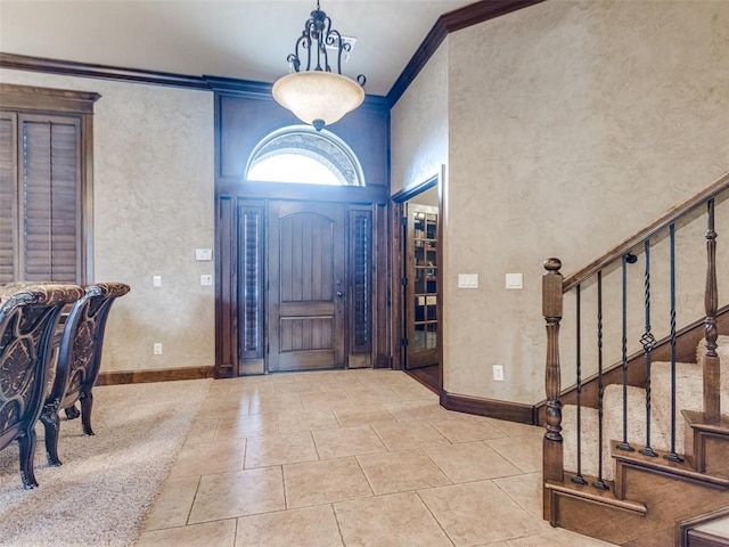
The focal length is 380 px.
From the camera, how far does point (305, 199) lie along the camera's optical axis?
4594 mm

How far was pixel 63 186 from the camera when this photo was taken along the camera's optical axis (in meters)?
4.04

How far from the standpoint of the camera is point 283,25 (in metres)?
3.44

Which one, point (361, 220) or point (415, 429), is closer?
point (415, 429)

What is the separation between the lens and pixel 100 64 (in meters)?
4.07

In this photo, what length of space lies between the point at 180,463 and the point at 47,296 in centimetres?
127

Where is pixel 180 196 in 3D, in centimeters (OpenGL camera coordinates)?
(-206, 86, -430)

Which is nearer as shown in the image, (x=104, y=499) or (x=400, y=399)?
(x=104, y=499)

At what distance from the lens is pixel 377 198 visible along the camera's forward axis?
15.7 feet

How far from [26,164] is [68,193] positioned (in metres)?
0.46

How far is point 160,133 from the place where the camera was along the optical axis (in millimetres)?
4254

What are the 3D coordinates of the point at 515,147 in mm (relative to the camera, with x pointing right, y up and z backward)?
(1207, 1007, -3072)

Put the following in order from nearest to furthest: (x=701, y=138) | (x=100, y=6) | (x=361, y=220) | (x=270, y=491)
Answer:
(x=270, y=491)
(x=701, y=138)
(x=100, y=6)
(x=361, y=220)

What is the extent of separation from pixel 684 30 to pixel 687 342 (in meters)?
2.04

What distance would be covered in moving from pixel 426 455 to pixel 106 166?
168 inches

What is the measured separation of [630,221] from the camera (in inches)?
106

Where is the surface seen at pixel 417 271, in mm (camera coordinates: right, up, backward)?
(669, 22, -4848)

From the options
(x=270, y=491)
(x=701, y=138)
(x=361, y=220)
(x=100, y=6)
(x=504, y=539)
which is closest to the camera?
(x=504, y=539)

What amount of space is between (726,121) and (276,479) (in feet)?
11.6

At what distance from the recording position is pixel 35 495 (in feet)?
6.63

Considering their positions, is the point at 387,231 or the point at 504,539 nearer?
the point at 504,539

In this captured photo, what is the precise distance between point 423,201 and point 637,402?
3.43 meters

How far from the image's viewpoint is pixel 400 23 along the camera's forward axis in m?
3.40
